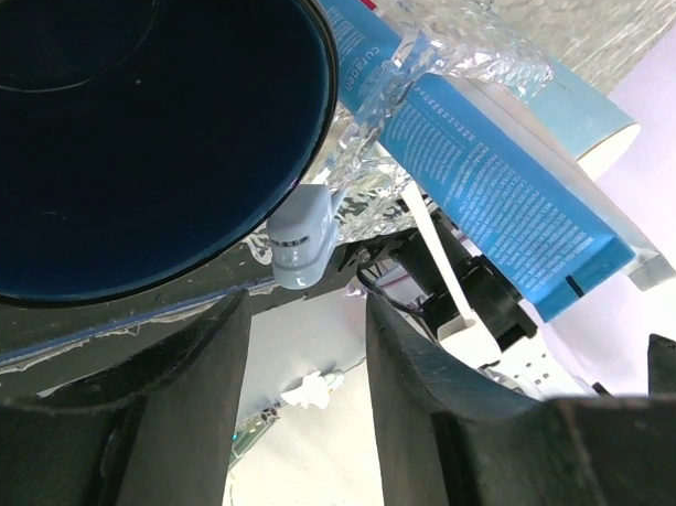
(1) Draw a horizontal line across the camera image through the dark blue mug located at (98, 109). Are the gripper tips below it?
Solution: yes
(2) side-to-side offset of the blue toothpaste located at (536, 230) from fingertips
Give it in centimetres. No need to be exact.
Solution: 6 centimetres to the right
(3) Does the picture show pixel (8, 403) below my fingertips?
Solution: yes
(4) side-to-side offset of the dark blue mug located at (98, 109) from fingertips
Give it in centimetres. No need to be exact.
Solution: 7 centimetres to the left
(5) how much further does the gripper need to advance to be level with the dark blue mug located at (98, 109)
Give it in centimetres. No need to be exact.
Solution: 5 centimetres
